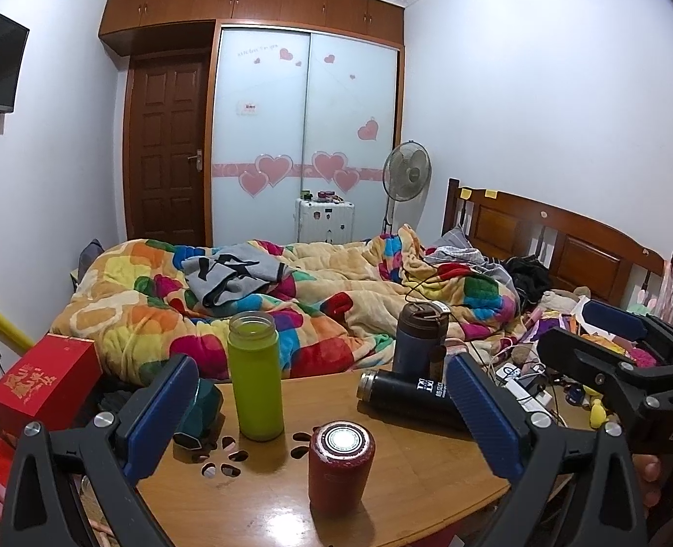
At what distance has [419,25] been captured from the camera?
5.760 ft

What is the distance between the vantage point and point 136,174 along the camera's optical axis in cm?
223.0

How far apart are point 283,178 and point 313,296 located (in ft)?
4.997

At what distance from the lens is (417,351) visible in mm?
438

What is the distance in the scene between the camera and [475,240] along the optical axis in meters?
1.617

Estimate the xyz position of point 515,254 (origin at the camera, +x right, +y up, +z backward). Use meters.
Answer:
(0.924, 0.095, -1.348)

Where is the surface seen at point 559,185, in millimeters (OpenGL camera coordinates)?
(1026, 395, -1049)

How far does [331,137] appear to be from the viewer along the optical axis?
2.178 metres

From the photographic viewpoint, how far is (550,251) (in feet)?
3.824

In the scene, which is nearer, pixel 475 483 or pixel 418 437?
pixel 475 483

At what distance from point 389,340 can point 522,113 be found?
1.339m

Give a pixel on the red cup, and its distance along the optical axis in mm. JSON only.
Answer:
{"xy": [341, 473], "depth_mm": 216}

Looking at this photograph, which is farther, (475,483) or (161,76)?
(161,76)

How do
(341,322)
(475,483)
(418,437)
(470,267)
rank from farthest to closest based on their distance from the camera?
(470,267)
(341,322)
(418,437)
(475,483)

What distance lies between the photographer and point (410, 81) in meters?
2.069

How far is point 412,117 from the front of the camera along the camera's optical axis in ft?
6.974

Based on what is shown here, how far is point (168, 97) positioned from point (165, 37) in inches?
24.27

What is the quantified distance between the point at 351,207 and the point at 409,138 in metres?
0.850
